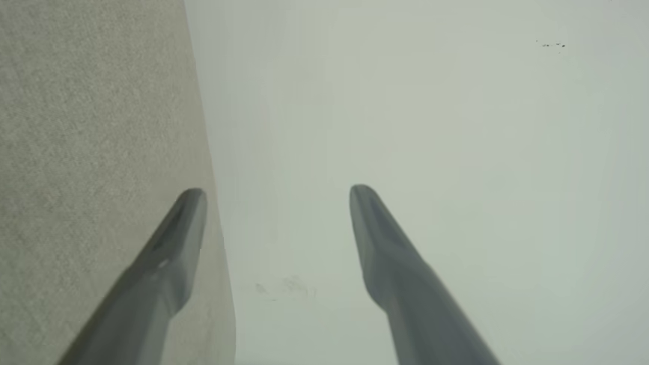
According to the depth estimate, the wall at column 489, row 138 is twenty-eight inches from the camera.
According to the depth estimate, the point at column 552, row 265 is thirty-six inches from the camera.
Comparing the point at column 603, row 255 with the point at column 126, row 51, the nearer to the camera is the point at column 126, row 51.
